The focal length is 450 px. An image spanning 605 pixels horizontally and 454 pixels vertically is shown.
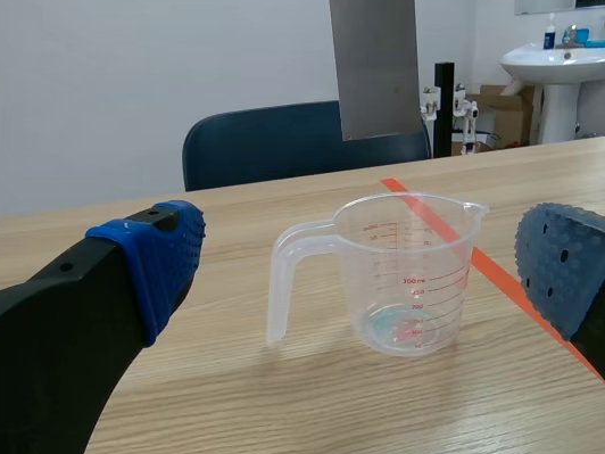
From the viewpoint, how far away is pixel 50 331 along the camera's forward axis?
0.07m

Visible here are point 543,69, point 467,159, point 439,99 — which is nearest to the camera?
point 467,159

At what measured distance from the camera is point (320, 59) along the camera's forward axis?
141.3 centimetres

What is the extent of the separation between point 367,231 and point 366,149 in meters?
0.55

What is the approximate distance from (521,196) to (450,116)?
1.40 meters

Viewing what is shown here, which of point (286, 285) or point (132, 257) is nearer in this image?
point (132, 257)

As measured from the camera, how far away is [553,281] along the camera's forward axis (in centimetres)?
9.8

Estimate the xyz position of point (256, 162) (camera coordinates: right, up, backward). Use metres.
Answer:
(-0.080, 0.114, -0.789)

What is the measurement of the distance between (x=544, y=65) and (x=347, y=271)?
7.171ft

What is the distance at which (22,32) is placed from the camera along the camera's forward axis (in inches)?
44.57

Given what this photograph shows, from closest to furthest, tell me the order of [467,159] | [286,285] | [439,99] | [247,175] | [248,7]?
1. [286,285]
2. [467,159]
3. [247,175]
4. [248,7]
5. [439,99]

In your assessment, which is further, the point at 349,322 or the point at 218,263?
the point at 218,263

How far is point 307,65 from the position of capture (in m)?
1.41

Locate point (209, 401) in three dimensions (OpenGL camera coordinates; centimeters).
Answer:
(-5.5, -10.4, -26.9)

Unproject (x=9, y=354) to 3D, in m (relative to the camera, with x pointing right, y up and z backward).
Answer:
(-0.042, -0.018, -0.064)

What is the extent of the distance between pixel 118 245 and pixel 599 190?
1.914 ft

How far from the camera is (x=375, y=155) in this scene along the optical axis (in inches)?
32.85

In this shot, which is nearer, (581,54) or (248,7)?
(248,7)

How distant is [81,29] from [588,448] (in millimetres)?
1347

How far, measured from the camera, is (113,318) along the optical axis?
87mm

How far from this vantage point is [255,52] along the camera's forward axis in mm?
1337

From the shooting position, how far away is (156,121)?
1.31 metres
